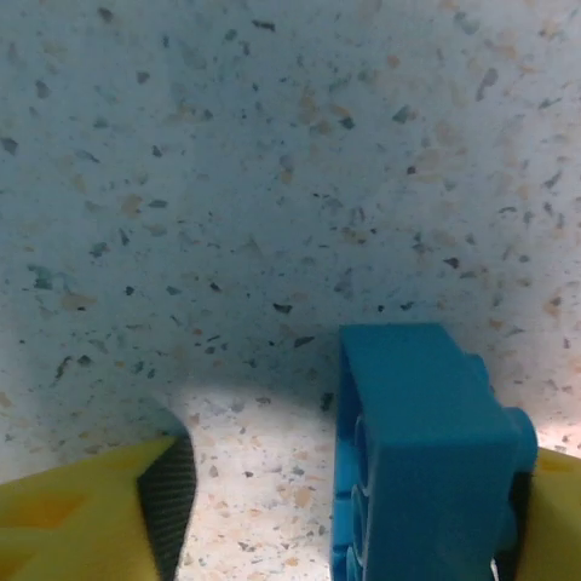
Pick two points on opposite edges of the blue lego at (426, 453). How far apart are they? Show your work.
Physical size ≈ 3.6 cm
Edges: (335, 450), (535, 458)
Apparent size = √((535 - 335)² + (458 - 450)²) = 200 px
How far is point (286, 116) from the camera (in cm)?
7.1
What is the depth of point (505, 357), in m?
0.093
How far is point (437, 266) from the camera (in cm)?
8.4
